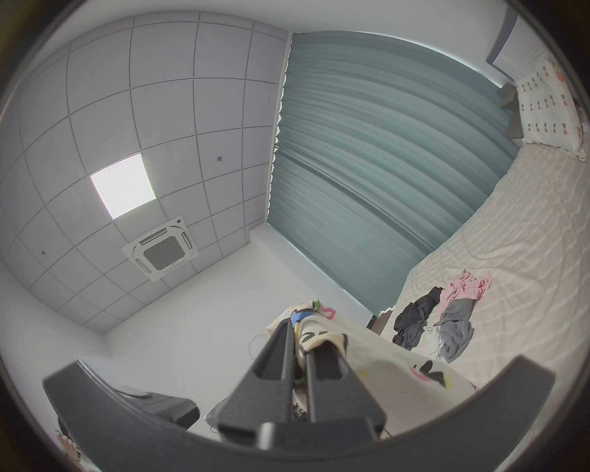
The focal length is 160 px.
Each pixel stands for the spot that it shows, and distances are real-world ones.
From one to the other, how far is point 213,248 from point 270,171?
1733 millimetres

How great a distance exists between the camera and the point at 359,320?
2375mm

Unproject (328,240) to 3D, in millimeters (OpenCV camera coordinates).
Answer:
(531, 66, 2436)

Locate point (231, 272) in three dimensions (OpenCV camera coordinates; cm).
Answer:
(-124.8, 71.5, 298.1)

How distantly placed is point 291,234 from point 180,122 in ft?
8.089

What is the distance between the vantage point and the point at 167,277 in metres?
2.214

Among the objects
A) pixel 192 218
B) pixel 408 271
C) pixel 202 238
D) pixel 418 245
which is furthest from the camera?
pixel 202 238

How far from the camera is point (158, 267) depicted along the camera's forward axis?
6.417ft

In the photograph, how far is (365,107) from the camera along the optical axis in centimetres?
121.1

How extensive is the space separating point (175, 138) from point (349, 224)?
2.275 meters

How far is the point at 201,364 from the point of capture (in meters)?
1.820

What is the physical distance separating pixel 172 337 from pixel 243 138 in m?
3.288

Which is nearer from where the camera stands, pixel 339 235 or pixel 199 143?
pixel 199 143

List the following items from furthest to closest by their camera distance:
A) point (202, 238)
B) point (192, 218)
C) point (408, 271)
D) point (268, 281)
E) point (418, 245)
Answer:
point (268, 281) > point (202, 238) > point (192, 218) > point (408, 271) > point (418, 245)

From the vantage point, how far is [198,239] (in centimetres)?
235.4

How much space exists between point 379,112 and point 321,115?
67.9 cm

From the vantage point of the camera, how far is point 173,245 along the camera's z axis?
6.569 feet

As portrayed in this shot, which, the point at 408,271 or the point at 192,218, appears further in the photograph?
the point at 192,218

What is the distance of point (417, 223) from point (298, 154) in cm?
171.3

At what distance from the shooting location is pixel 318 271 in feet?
9.551

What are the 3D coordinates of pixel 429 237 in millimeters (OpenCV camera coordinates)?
(1395, 15, 1340)

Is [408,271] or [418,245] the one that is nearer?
[418,245]

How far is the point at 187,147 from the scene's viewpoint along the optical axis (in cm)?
140.8
